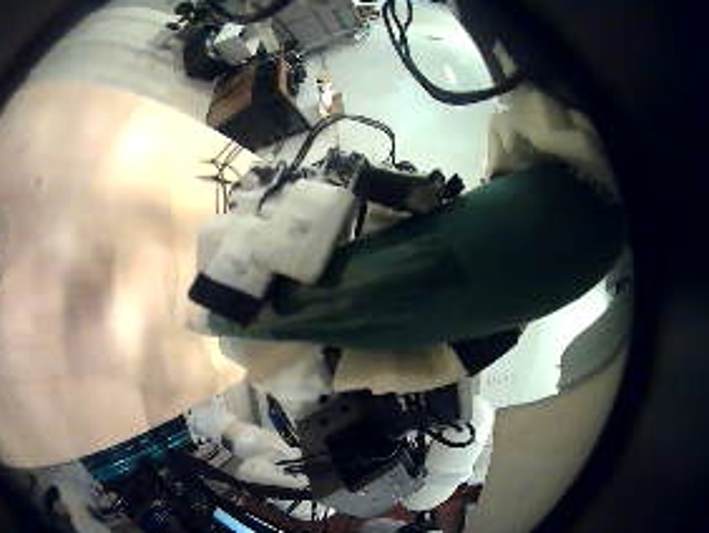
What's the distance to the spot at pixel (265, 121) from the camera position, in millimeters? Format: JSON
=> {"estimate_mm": 997}
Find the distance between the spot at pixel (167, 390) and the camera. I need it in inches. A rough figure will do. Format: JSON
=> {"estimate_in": 8}
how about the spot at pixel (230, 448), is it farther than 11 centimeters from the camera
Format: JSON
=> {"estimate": true}
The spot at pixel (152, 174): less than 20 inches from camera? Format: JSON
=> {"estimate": true}
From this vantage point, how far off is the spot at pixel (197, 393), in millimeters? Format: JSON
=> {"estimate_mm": 278}
